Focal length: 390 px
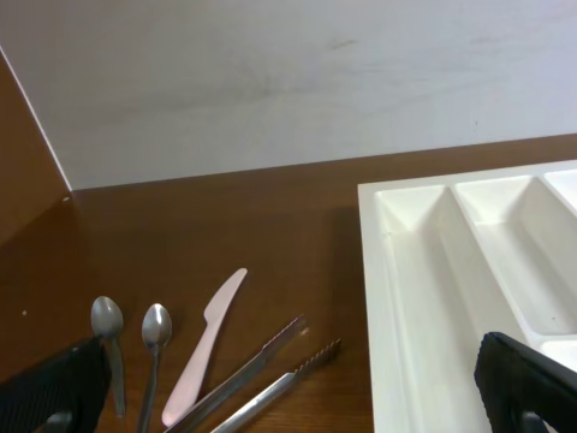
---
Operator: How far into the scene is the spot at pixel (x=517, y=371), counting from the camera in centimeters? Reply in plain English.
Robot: About 7.8 centimetres.
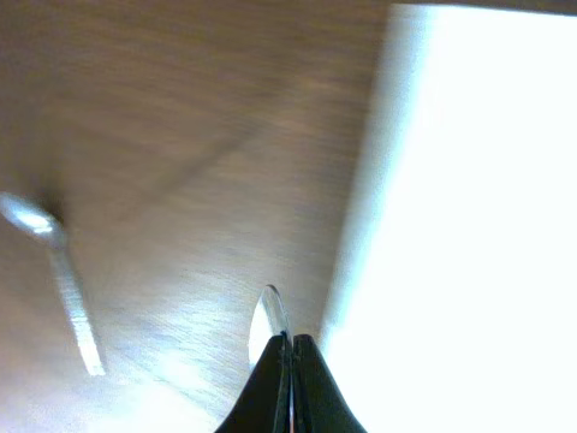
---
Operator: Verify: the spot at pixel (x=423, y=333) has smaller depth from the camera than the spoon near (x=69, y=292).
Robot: yes
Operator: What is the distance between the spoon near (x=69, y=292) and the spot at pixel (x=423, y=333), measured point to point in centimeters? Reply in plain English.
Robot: My estimate is 23.0 centimetres.
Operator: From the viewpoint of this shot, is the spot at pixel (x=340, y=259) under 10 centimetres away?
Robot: no
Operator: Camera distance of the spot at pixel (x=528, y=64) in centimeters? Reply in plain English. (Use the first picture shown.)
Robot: I'd say 51.9 centimetres.
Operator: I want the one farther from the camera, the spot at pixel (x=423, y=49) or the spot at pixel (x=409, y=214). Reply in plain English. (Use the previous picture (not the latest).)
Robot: The spot at pixel (x=423, y=49), it's more distant.
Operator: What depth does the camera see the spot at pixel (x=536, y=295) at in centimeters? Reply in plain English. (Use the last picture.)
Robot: The depth is 13.9 centimetres.
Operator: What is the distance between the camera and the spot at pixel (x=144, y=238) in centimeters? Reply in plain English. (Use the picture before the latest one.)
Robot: That's 51.5 centimetres.
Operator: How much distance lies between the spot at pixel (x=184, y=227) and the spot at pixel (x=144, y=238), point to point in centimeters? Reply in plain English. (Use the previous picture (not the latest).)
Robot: ~5.3 centimetres
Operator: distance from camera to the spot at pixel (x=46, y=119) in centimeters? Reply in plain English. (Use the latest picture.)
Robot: It's roughly 24.2 centimetres from the lens.
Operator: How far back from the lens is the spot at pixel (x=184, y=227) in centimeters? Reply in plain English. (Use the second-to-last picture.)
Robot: Roughly 52.1 centimetres from the viewpoint.
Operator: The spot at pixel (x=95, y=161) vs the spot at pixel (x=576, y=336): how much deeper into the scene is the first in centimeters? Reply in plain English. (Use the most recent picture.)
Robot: My estimate is 9.3 centimetres.
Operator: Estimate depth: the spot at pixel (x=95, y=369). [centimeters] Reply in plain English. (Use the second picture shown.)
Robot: It's roughly 27.0 centimetres from the lens.
